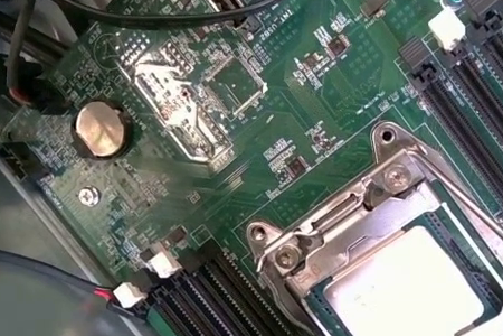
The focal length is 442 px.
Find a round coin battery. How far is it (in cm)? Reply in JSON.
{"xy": [102, 130], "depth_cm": 16.2}
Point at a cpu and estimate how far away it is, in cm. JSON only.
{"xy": [408, 296], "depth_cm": 15.0}
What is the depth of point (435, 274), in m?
0.146
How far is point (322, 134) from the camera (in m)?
0.151
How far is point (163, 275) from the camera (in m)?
0.155
